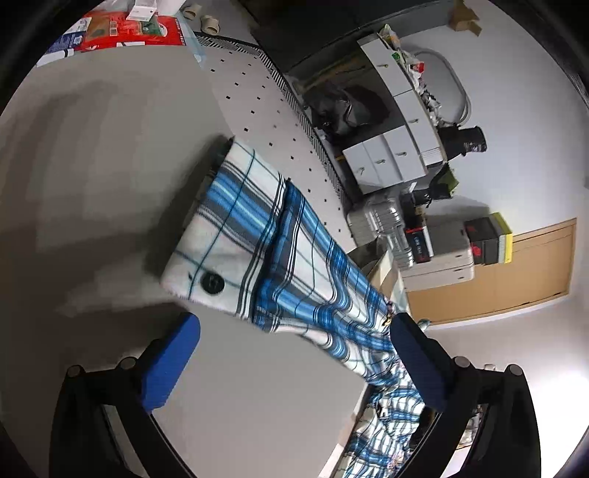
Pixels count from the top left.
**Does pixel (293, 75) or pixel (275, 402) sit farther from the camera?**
pixel (293, 75)

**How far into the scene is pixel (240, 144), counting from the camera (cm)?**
13.1

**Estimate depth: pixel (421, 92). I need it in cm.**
93.1

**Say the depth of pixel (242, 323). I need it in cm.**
12.6

